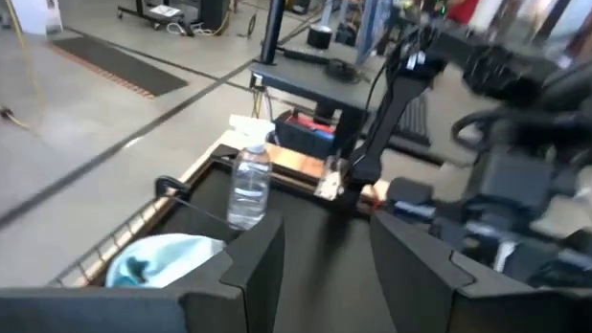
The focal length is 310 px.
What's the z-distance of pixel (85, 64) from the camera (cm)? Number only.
292.2
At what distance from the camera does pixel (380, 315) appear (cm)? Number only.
58.2
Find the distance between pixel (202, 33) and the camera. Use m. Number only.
4.275
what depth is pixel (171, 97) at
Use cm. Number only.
280.3
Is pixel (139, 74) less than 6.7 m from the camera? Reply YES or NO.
YES
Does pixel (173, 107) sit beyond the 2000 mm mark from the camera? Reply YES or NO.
YES
